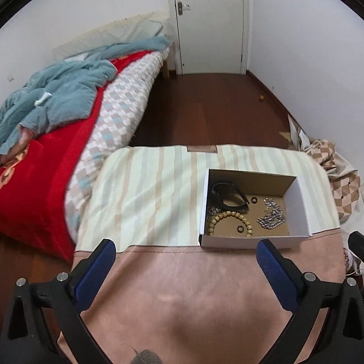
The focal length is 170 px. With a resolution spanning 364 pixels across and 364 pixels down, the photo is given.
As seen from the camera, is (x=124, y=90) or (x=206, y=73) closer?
(x=124, y=90)

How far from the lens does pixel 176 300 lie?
0.751 feet

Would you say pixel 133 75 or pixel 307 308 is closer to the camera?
pixel 307 308

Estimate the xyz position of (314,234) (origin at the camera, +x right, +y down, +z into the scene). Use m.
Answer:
(0.276, 0.105, 0.266)

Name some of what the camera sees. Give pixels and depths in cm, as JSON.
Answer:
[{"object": "bench", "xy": [183, 279], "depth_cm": 25.0}]

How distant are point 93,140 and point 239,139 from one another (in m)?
0.948

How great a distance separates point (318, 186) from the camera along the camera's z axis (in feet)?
1.064

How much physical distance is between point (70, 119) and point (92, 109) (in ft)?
0.295

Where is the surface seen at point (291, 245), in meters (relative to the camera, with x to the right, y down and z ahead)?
(0.195, 0.112, 0.245)

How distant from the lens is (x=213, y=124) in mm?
1222

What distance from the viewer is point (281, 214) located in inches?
11.84

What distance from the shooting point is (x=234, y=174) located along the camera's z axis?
294mm

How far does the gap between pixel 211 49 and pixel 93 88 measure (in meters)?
1.830

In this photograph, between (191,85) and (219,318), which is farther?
(191,85)

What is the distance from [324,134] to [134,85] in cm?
114.9

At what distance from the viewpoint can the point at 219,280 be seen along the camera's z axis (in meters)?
0.245

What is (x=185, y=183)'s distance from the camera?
1.159ft

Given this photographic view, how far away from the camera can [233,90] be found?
157.7 cm
